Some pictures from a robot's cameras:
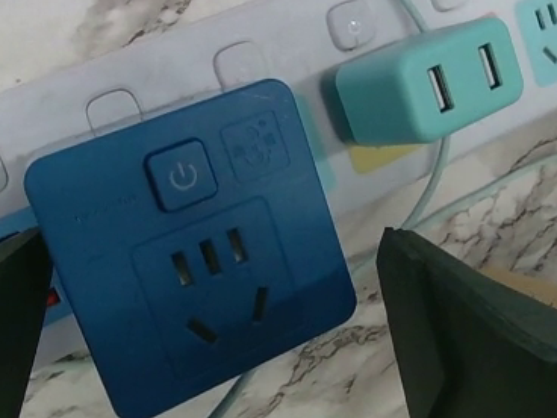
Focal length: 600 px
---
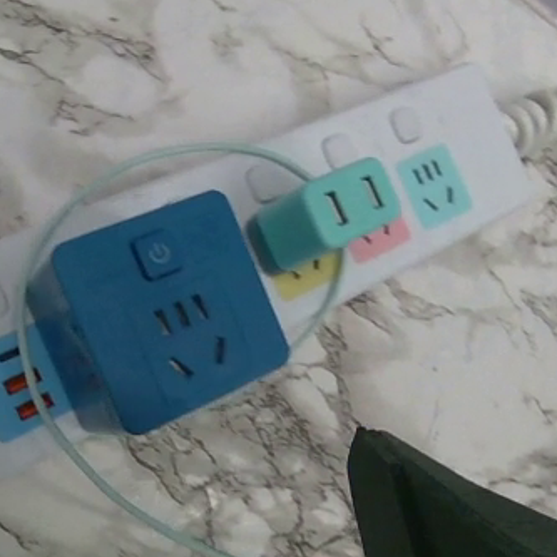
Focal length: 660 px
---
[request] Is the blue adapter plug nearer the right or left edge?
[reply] left
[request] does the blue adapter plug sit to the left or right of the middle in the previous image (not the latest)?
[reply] left
